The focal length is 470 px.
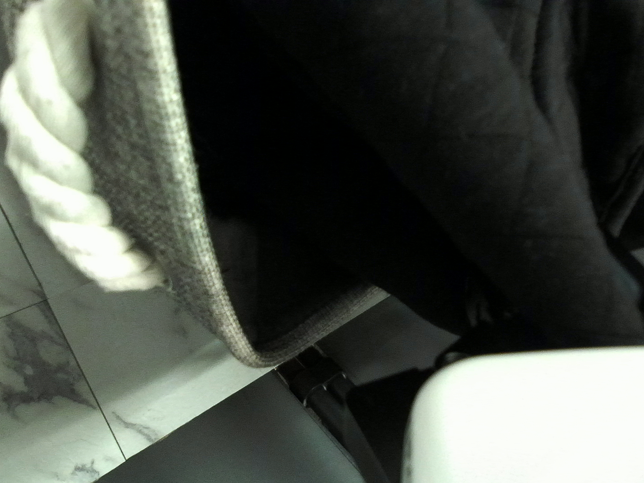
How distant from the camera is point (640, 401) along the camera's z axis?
6.8 centimetres

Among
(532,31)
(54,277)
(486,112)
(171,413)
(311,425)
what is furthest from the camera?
(311,425)

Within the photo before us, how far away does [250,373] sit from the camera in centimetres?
37.1

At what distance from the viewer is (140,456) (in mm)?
345

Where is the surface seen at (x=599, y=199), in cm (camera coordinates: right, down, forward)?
(9.9, -1.5, 16.3)

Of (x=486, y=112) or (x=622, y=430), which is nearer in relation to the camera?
(x=622, y=430)

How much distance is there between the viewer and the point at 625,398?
0.224ft

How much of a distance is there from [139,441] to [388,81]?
12.62 inches

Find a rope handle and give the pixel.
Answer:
(54,152)

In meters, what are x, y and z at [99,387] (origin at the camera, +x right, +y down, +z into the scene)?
(-0.130, 0.086, 0.283)

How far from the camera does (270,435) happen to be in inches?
14.63

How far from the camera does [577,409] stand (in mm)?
67

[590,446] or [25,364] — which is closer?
[590,446]

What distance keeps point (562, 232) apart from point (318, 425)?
1.092ft

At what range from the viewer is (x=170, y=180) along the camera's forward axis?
0.358ft

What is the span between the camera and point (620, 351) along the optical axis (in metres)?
0.08

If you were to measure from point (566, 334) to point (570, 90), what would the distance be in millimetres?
88
